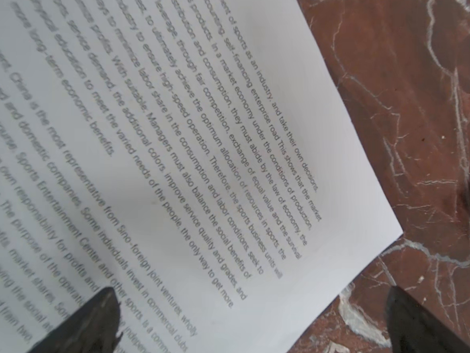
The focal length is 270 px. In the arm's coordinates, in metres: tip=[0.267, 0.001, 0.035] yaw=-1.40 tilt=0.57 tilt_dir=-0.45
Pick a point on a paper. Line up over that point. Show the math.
Paper: at (113, 131)
Spot straight below the gripper: (226, 268)
Offset right in the picture ≈ -0.046 m
Offset up in the picture ≈ 0.057 m
Picture right, in the arm's axes = (cos(yaw), sin(yaw)) = (cos(-1.40), sin(-1.40)) = (0.170, -0.985)
Picture up, in the arm's axes = (-sin(yaw), cos(yaw)) = (0.985, 0.170)
Move = offset right × picture right + offset up × picture up = -0.046 × (0.170, -0.985) + 0.057 × (0.985, 0.170) = (0.048, 0.055) m
New position = tip + move = (0.267, 0.001) + (0.048, 0.055) = (0.315, 0.056) m
Length of the move = √(0.048² + 0.055²) = 0.073 m
Lined up to begin with (within 0.02 m)? 0.073 ≥ 0.02, so no
